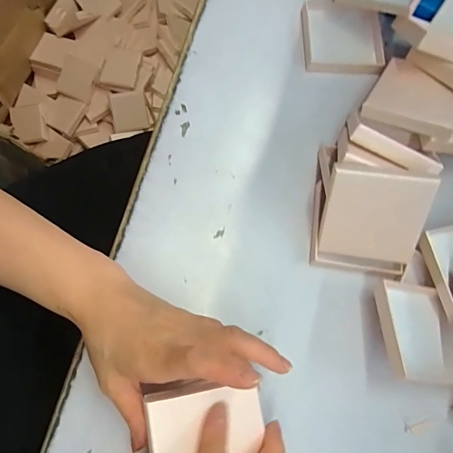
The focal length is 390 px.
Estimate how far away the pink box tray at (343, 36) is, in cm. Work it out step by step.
Edges: (302, 36), (381, 36)
True size ≈ 8.0 cm
Size in the image = 381 - 302 = 79 px
Distance from the camera = focal length * true size / size in the image = 390 * 8.0 / 79 = 39.5 cm
